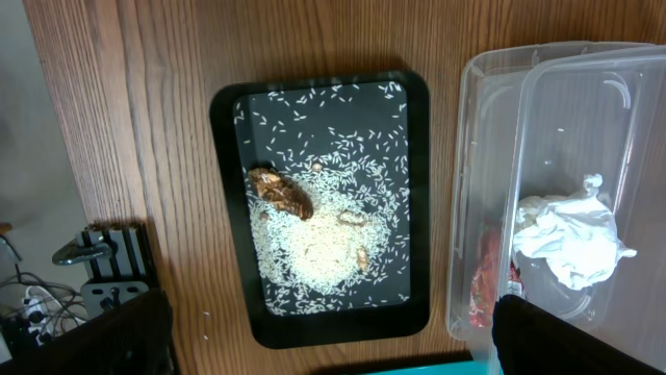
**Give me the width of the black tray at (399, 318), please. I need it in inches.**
That'd be about 8.1 in.

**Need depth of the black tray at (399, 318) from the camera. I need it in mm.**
I'd say 394 mm.

